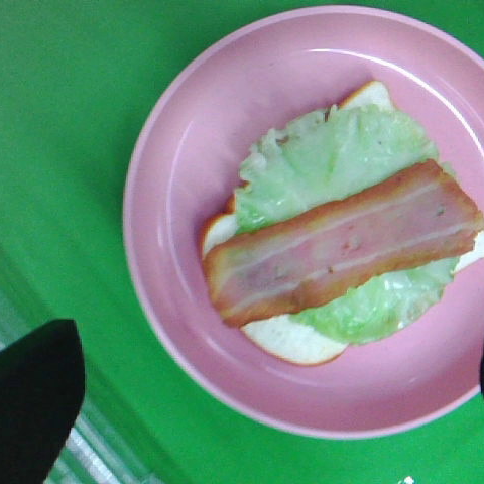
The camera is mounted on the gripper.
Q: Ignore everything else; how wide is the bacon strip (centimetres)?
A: 4.2 cm
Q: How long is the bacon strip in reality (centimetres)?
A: 13.2 cm
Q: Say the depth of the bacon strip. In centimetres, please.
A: 23.8 cm
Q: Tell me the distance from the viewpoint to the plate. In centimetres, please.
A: 24.6 cm
